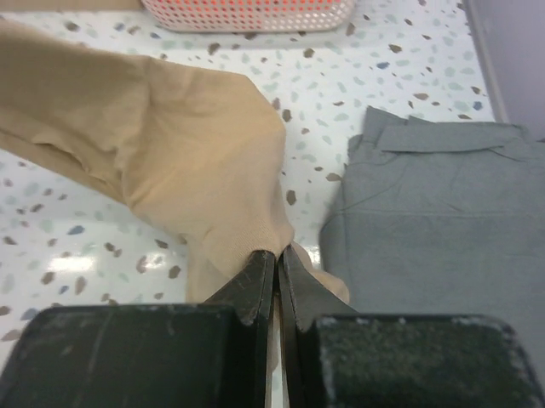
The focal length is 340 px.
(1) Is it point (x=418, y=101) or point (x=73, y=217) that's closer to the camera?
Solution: point (x=73, y=217)
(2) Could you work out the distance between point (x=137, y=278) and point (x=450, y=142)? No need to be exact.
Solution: Just about 421mm.
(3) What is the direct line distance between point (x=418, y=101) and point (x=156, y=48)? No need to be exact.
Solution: About 387mm apart.
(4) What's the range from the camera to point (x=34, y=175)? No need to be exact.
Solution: It's about 422mm away.
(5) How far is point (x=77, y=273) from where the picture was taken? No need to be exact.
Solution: It's about 385mm away.
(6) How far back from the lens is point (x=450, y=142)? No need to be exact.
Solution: The depth is 430mm.
